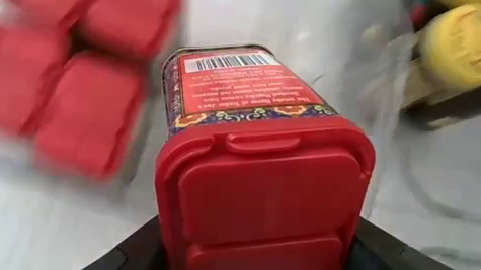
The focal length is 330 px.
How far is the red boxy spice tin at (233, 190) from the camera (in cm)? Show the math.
Real size ≈ 4.6 cm
Opposite edges: (155, 190), (366, 190)
Size in pixels = 366 − 155 = 211 px
Distance = focal length × real size / size in pixels = 330 × 4.6 / 211 = 7.2 cm
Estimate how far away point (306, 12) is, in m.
0.307
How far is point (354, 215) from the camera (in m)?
0.076
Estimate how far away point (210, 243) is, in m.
0.074
